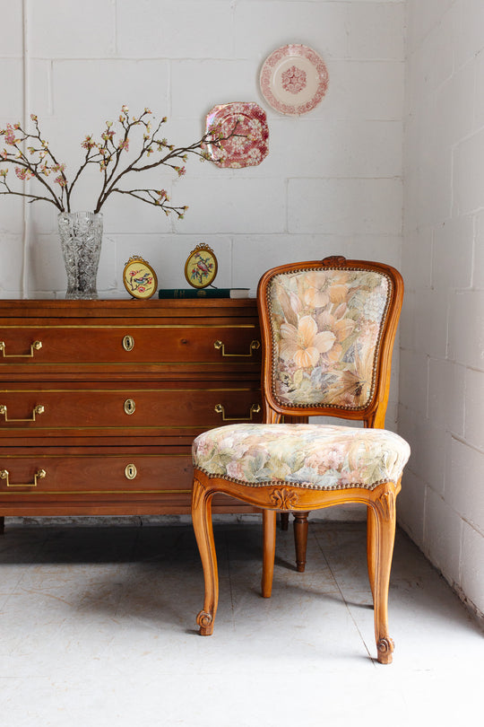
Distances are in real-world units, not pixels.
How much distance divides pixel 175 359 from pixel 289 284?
472mm

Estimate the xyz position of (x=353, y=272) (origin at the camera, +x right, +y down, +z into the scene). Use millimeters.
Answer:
(372, -304, 2180)

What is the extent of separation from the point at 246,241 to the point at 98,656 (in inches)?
68.2

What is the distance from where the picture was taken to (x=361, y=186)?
9.29 ft

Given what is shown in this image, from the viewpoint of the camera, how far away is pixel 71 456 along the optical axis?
2.29 m

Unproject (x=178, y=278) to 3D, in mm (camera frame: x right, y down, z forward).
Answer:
(-274, -367, 2828)

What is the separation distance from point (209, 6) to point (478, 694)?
2.67 m

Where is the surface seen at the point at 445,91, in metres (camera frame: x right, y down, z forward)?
(0.72, -0.96, 2.30)

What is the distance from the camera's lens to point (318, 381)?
7.16ft

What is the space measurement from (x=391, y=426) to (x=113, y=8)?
2148 mm

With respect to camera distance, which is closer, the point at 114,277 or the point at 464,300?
the point at 464,300

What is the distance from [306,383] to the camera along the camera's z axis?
2.19 m

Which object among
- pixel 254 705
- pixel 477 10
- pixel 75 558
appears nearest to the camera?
pixel 254 705

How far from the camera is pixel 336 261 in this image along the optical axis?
7.25 feet

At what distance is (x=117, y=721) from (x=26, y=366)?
3.92 feet

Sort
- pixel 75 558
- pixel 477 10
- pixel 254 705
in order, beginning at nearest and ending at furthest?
pixel 254 705
pixel 477 10
pixel 75 558

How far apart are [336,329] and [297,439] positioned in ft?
1.71

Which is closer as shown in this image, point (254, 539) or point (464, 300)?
point (464, 300)

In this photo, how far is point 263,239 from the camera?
9.30 feet

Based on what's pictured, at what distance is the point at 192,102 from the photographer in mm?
2766

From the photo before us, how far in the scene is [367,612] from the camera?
2064mm

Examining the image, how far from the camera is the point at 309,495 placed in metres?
1.72

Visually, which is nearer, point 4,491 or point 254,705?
point 254,705
